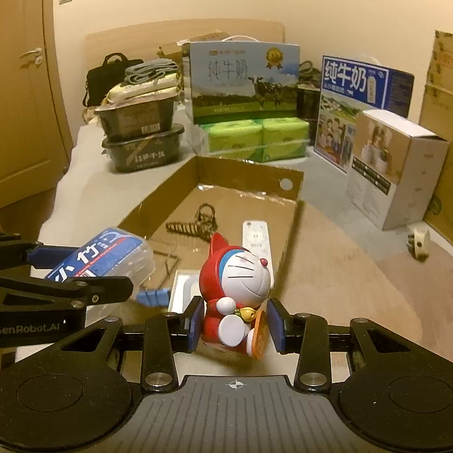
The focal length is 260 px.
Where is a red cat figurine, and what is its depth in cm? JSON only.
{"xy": [235, 280], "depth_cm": 12.9}
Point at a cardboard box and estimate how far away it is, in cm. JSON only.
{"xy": [397, 160], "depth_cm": 34.4}
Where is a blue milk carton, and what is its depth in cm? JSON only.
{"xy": [352, 87], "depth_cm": 46.4}
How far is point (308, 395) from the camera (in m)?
0.05
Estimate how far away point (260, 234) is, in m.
0.38
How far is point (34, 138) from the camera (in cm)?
126.6
